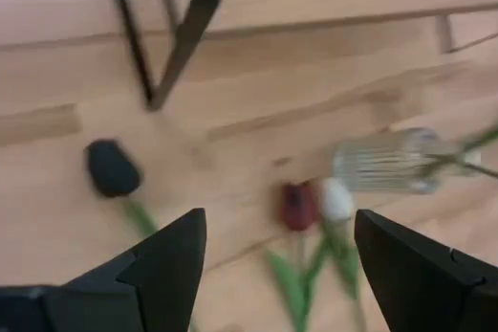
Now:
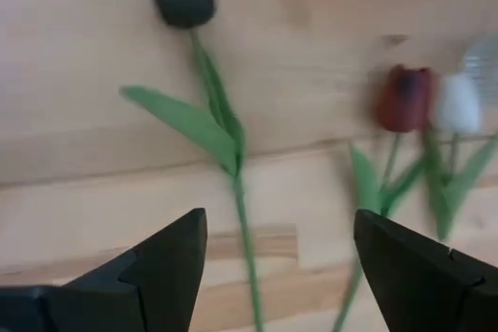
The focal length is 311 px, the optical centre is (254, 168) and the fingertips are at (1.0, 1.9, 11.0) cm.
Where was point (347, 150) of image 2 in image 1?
[265, 251]
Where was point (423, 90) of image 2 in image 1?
[308, 198]
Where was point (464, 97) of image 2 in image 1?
[338, 193]
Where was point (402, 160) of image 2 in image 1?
[310, 246]
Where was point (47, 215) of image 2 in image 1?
out of view
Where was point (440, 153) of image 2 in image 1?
[335, 233]
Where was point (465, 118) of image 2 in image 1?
[343, 207]
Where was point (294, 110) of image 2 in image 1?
[218, 231]
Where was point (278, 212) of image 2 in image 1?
[223, 317]
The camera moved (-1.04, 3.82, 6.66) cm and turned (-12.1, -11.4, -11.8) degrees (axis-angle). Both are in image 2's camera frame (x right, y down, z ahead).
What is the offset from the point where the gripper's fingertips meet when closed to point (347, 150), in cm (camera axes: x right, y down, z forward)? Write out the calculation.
Match in image 1: (265, 251)
Lens distortion: small
Corrected for the turn = (265, 251) rotated by (12.1, 11.4, 11.8) degrees = (316, 192)
Shift in y = 192 - 150 = 42 px
Pixels from centre = 192 - 168 = 24 px
Depth = (focal length * move down - pixels from centre * move ahead) / shift = (311 * 3.82 - 24 * 6.66) / 42 = (1188.02 - 159.84) / 42 = 1028.18 / 42 = 24.5 cm
Right of the camera = (x - centre x) * depth / focal length = (347 - 254) * 24.5 / 311 = 7.3 cm
Down from the camera = (y - centre y) * depth / focal length = (150 - 168) * 24.5 / 311 = -1.4 cm
From the fingertips = (right, down, depth) - fingertips = (7.3, -1.4, 24.5) - (1.0, 1.9, 11.0) = (6.3, -3.3, 13.5) cm
Would the fingertips close on that exact spot? no
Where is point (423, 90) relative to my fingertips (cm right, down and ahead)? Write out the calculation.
Match in image 1: (308, 198)
Lens distortion: small
Corrected for the turn = (308, 198) rotated by (12.1, 11.4, 11.8) degrees = (374, 150)
Shift in y = 150 - 90 = 60 px
Pixels from centre = 150 - 168 = -18 px
Depth = (focal length * move down - pixels from centre * move ahead) / shift = (311 * 3.82 - (-18) * 6.66) / 60 = (1188.02 - (-119.88)) / 60 = 1307.9 / 60 = 21.8 cm
Right of the camera ≈ 12.0 cm
Down from the camera ≈ -5.5 cm
From the fingertips = (right, down, depth) - fingertips = (12.0, -5.5, 21.8) - (1.0, 1.9, 11.0) = (11.0, -7.4, 10.8) cm
Would the fingertips close on that exact spot? no
